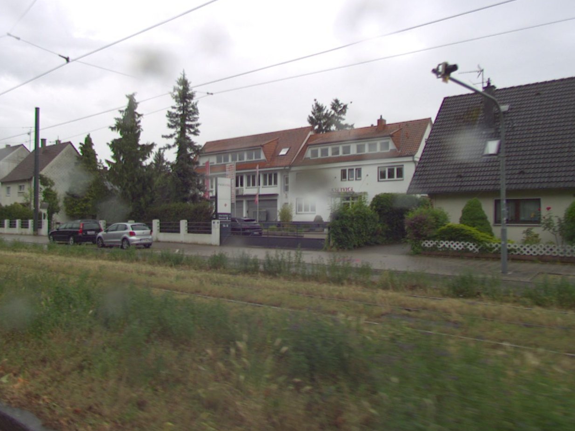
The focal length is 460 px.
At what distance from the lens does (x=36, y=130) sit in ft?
128

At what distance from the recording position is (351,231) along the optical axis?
920 inches

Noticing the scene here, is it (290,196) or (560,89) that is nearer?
(560,89)

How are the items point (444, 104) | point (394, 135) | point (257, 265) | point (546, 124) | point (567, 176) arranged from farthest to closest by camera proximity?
1. point (394, 135)
2. point (444, 104)
3. point (546, 124)
4. point (567, 176)
5. point (257, 265)

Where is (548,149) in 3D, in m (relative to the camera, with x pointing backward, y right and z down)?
(-23.19, 12.09, -3.00)

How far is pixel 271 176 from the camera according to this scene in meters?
58.5

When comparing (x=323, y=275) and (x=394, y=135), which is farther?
(x=394, y=135)

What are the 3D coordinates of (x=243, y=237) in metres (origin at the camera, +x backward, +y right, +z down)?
(-30.40, -2.96, 1.43)

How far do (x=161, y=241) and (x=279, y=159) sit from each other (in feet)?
94.0

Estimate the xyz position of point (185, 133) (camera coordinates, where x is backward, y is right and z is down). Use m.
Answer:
(-32.47, -7.33, -5.72)

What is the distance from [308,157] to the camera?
54328mm

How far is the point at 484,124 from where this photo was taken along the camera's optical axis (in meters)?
26.4

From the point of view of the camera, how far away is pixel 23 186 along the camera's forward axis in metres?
51.6

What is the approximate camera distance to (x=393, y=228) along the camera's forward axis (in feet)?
91.9

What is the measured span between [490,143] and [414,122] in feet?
86.1

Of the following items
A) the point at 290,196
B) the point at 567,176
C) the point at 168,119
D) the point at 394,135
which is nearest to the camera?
the point at 567,176

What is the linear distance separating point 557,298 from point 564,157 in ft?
52.5

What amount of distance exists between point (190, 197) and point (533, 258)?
67.9ft

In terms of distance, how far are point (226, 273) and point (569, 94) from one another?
21.8 meters

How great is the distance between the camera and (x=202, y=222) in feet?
93.8

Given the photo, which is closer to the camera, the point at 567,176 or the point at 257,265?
the point at 257,265

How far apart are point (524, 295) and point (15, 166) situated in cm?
6872

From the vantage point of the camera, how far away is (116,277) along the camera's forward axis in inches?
454
